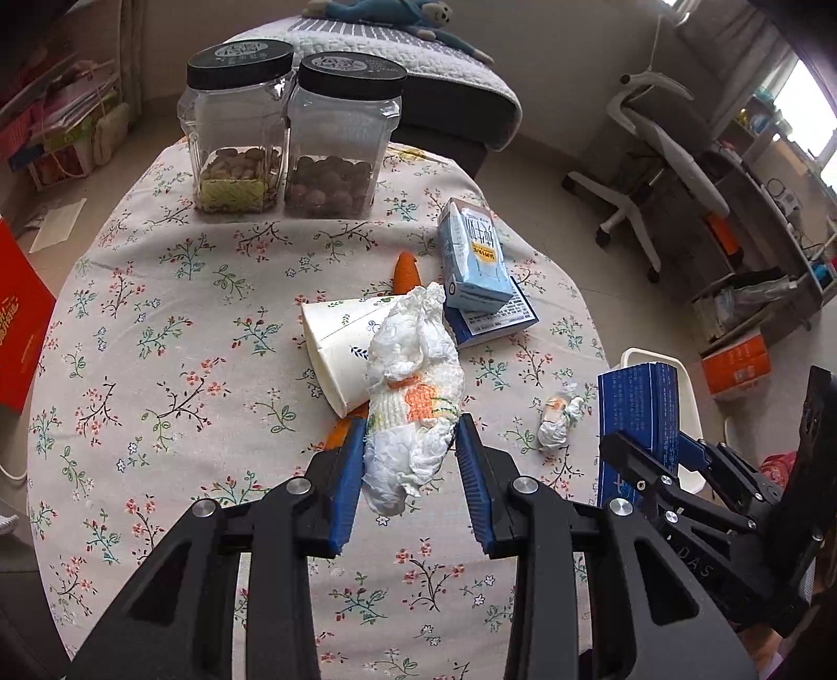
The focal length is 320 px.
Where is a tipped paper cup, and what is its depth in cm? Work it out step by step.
Pixel: (340, 344)
Edge pixels: (349, 299), (361, 403)
Apparent span = sqrt((361 - 349)^2 + (403 - 299)^2) = 105 px
Physical span ≈ 7.0 cm
Distance = focal length * physical span / apparent span = 320 * 7.0 / 105 = 21.3 cm
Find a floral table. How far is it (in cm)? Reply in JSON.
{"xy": [156, 325], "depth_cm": 20.4}
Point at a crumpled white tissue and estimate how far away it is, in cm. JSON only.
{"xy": [413, 397], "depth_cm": 11.4}
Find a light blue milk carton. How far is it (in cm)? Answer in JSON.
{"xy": [471, 257], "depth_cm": 26.2}
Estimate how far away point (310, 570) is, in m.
0.168
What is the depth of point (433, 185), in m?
0.366
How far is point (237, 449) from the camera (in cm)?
19.1
